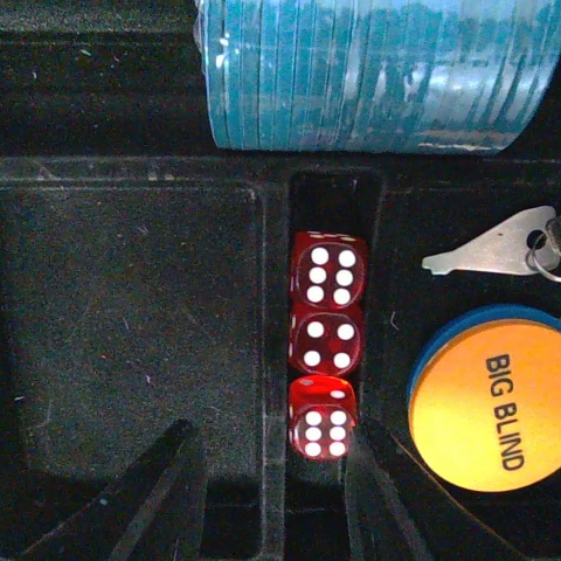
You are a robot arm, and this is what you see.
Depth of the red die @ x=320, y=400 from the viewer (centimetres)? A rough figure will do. Approximately 11 centimeters
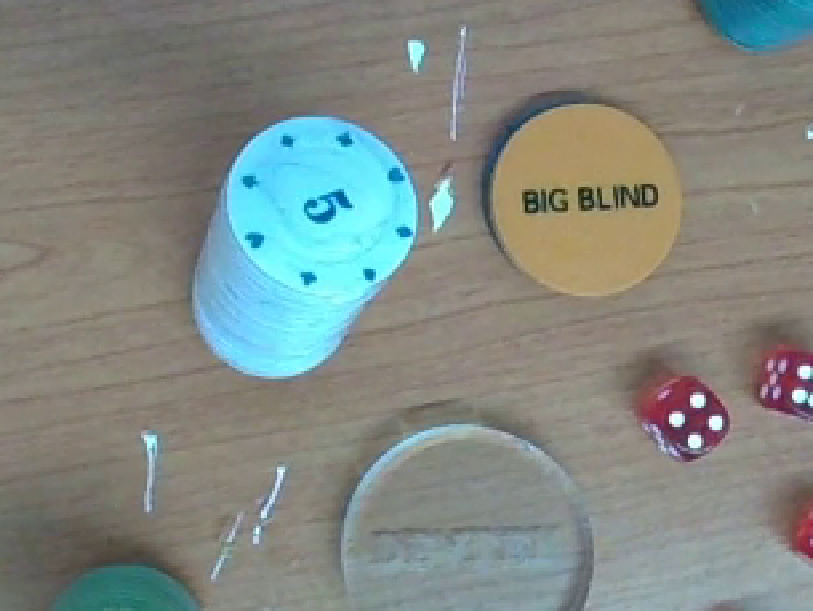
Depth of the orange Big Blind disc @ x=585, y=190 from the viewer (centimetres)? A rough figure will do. Approximately 26 centimeters
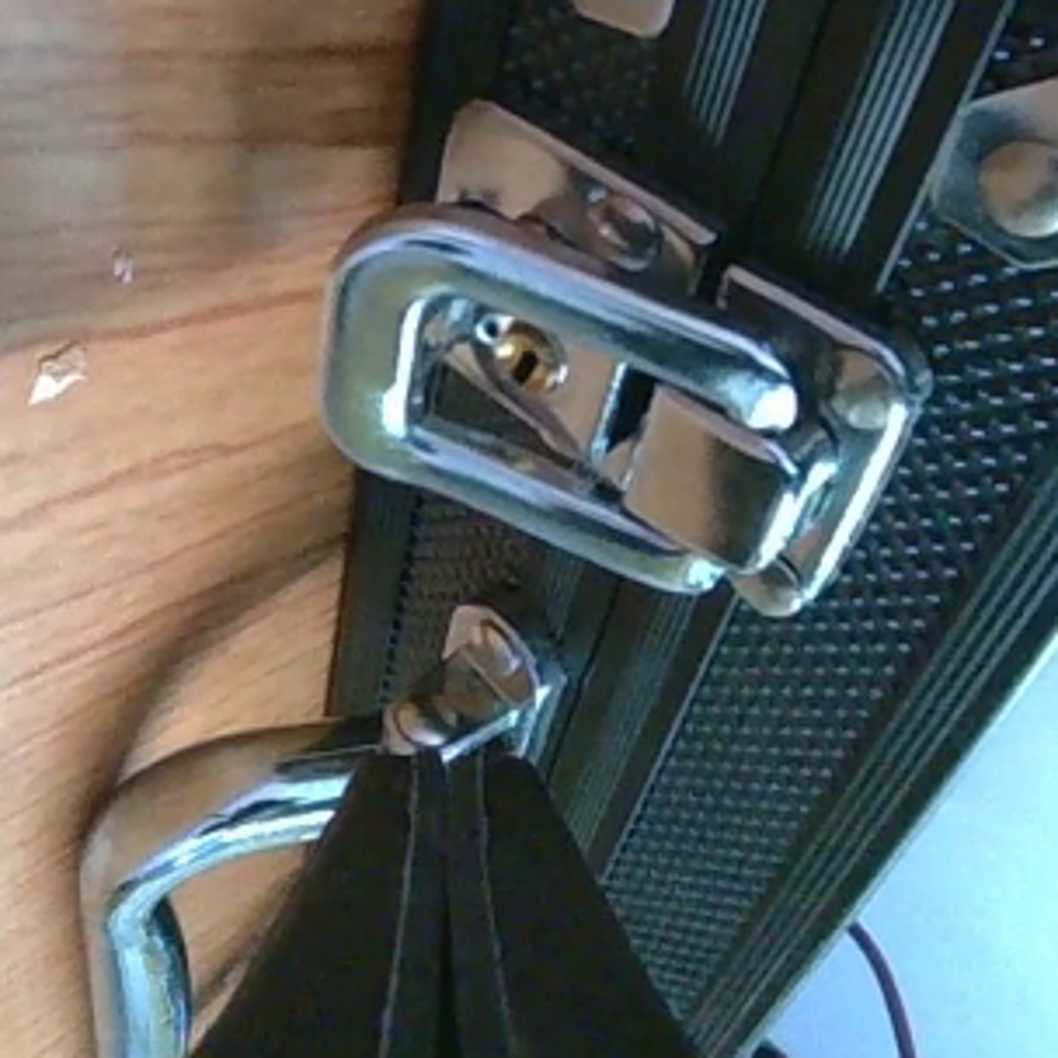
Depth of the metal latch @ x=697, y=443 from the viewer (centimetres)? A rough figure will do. Approximately 9 centimeters
